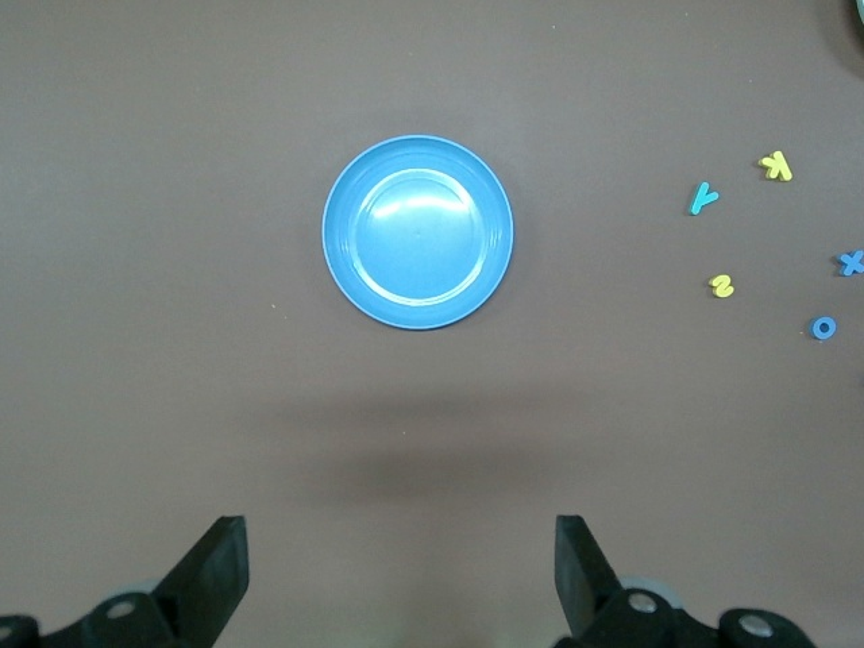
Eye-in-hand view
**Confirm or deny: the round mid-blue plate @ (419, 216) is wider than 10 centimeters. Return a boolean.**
true

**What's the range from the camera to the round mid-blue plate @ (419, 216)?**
55.4 centimeters

